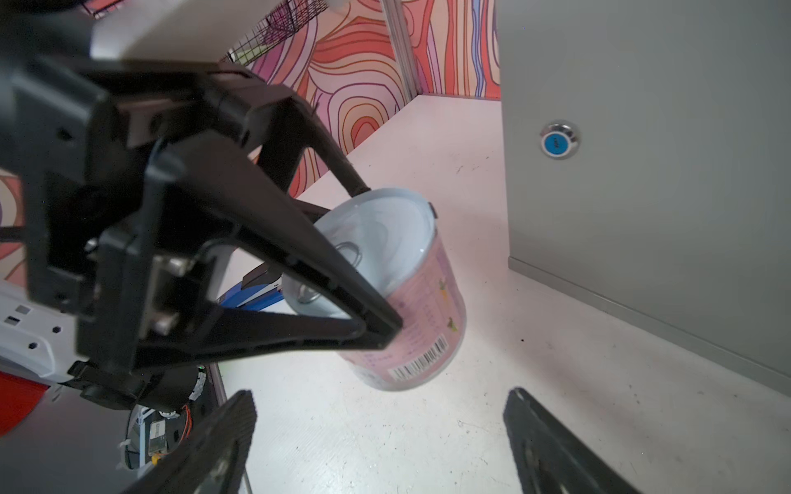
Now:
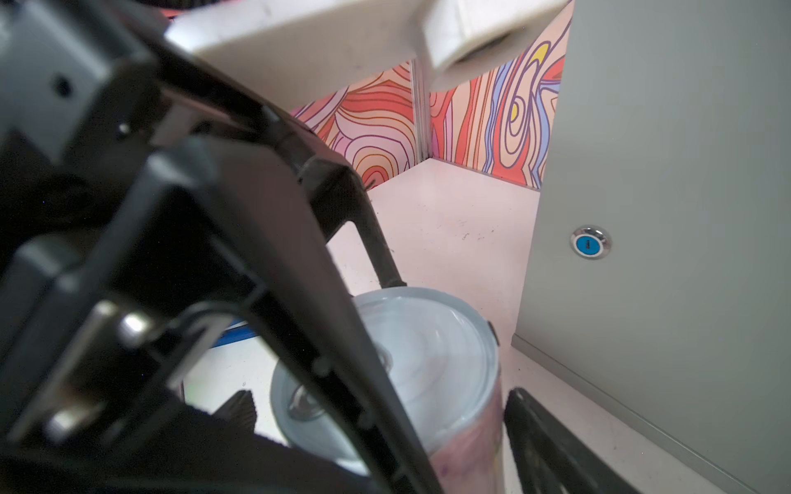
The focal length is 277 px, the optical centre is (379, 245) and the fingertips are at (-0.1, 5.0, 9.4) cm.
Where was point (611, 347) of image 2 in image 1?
[597, 247]
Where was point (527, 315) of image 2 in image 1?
[516, 233]
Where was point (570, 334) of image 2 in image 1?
[558, 243]
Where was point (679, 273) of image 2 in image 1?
[649, 150]
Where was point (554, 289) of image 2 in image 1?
[534, 199]
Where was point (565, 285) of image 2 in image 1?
[544, 193]
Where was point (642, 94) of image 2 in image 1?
out of view
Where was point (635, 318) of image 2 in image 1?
[615, 211]
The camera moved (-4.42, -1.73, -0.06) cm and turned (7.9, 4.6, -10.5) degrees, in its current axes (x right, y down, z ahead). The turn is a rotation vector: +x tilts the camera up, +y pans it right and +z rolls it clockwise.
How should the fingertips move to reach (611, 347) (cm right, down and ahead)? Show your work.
Same point in image 1: (597, 247)
Lens distortion: small
Without the rotation = (597, 247) rotated by (-7.9, -4.6, 10.5) degrees = (560, 321)
Shift in x = 560 - 611 = -51 px
Pixels from centre = 560 - 379 = 181 px
Depth = (focal length · move right - pixels from centre · move ahead) / shift = (277 · (-4.42) - 181 · (-0.06)) / (-51) = (-1224.34 - (-10.86)) / (-51) = -1213.48 / (-51) = 23.8 cm
Right of the camera ≈ 20.0 cm
Down from the camera ≈ 8.2 cm
From the fingertips = (right, down, depth) - fingertips = (20.0, 8.2, 23.8) - (-0.1, 5.0, 9.4) = (20.1, 3.2, 14.4) cm
Between the fingers? no
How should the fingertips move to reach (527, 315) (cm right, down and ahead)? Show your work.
Same point in image 1: (516, 233)
Lens distortion: small
Without the rotation = (516, 233) rotated by (-7.9, -4.6, 10.5) degrees = (487, 293)
Shift in x = 487 - 527 = -40 px
Pixels from centre = 487 - 379 = 108 px
Depth = (focal length · move right - pixels from centre · move ahead) / shift = (277 · (-4.42) - 108 · (-0.06)) / (-40) = (-1224.34 - (-6.48)) / (-40) = -1217.86 / (-40) = 30.4 cm
Right of the camera ≈ 16.3 cm
Down from the camera ≈ 7.2 cm
From the fingertips = (right, down, depth) - fingertips = (16.3, 7.2, 30.4) - (-0.1, 5.0, 9.4) = (16.4, 2.2, 21.0) cm
Between the fingers? no
